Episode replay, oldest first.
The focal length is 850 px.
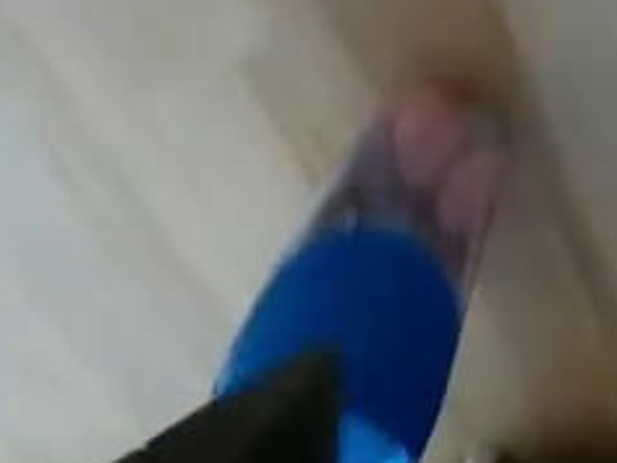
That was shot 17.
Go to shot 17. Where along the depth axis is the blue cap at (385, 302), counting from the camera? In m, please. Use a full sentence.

The distance from the camera to the blue cap at (385, 302) comes out to 0.150m.

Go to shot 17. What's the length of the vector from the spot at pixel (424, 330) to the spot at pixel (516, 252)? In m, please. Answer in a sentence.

Measured in 3D, the distance from the spot at pixel (424, 330) to the spot at pixel (516, 252) is 0.089m.

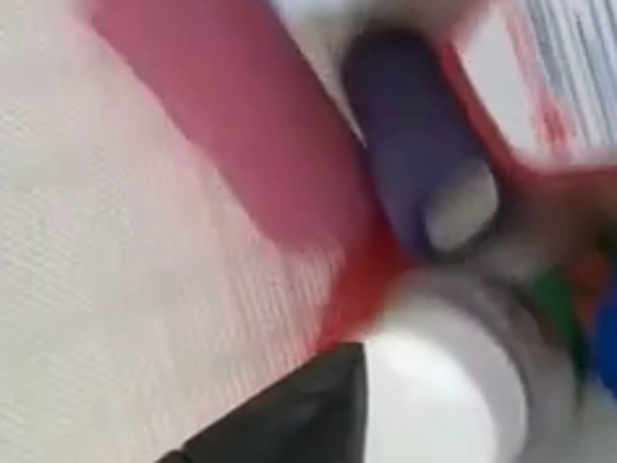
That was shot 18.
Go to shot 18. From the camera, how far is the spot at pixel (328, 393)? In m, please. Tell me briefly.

The depth at the spot at pixel (328, 393) is 0.090m.

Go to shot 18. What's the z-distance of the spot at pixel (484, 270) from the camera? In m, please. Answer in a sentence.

The z-distance from the camera to the spot at pixel (484, 270) is 0.246m.

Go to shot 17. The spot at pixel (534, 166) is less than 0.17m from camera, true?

nope

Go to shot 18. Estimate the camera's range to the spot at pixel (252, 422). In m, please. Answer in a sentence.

From the lens, the spot at pixel (252, 422) is about 0.083m away.

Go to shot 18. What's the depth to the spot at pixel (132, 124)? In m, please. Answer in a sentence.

Looking through the camera, the spot at pixel (132, 124) is about 0.306m away.

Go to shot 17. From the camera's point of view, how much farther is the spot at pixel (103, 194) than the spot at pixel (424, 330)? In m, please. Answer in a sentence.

The distance from the camera to the spot at pixel (103, 194) exceeds that to the spot at pixel (424, 330) by 0.120m.

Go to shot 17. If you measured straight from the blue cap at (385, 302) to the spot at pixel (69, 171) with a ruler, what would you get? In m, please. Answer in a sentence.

The segment joining the blue cap at (385, 302) and the spot at pixel (69, 171) has a length of 0.149m.

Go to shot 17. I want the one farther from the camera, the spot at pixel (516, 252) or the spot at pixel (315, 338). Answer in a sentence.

For the spot at pixel (516, 252) versus the spot at pixel (315, 338), the deeper object is the spot at pixel (516, 252).

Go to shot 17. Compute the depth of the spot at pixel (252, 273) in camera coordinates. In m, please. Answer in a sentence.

In camera coordinates, the spot at pixel (252, 273) has a depth of 0.270m.

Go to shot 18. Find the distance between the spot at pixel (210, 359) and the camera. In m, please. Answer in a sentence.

The spot at pixel (210, 359) appears at a camera distance of 0.313m.

